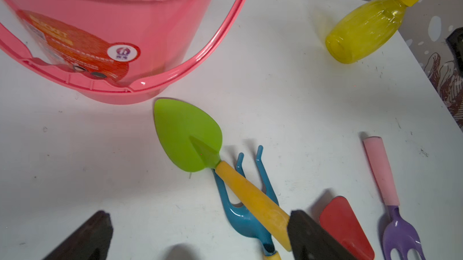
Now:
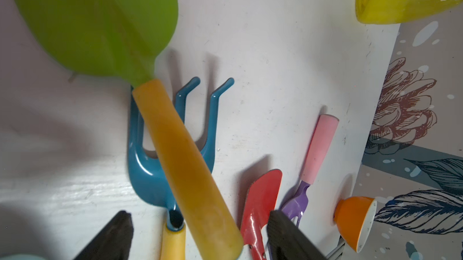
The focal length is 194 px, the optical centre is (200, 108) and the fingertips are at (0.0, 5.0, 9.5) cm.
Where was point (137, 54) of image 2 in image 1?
[210, 154]
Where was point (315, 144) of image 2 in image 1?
[375, 166]
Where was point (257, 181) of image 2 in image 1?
[325, 211]
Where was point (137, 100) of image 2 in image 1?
[219, 172]
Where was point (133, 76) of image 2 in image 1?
[212, 164]
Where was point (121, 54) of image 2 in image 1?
[205, 156]
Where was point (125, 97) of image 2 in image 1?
[212, 175]
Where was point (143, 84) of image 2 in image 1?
[217, 165]
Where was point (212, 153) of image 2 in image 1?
[274, 197]
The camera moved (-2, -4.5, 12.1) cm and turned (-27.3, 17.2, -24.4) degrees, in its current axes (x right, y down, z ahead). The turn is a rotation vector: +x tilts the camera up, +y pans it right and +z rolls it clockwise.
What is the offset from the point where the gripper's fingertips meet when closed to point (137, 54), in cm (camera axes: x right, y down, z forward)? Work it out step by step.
Match in image 1: (210, 154)
Lens distortion: small, but non-square pixels can throw off triangulation
Depth: about 11.0 cm
Right of the camera: about -3.6 cm
Down from the camera: about -2.9 cm
From the fingertips = (right, down, depth) - fingertips = (-3.6, -2.9, 11.0) - (0.0, 5.0, 9.5) = (-3.6, -7.9, 1.5) cm
Between the fingers? no
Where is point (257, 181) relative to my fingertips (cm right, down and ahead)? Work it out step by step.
Match in image 1: (325, 211)
Lens distortion: small
Corrected for the turn = (325, 211) rotated by (27.3, -17.2, 24.4) degrees = (221, 128)
Parallax in y = 128 - 181 = -53 px
Pixels from centre = 128 - 108 = 20 px
Depth = (focal length * move down - pixels from centre * move ahead) / parallax = (194 * (-4.5) - 20 * 12.1) / (-53) = (-873 - 242) / (-53) = -1115 / (-53) = 21.0 cm
Right of the camera: about 6.2 cm
Down from the camera: about 7.5 cm
From the fingertips = (right, down, depth) - fingertips = (6.2, 7.5, 21.0) - (0.0, 5.0, 9.5) = (6.2, 2.5, 11.5) cm
Between the fingers? no
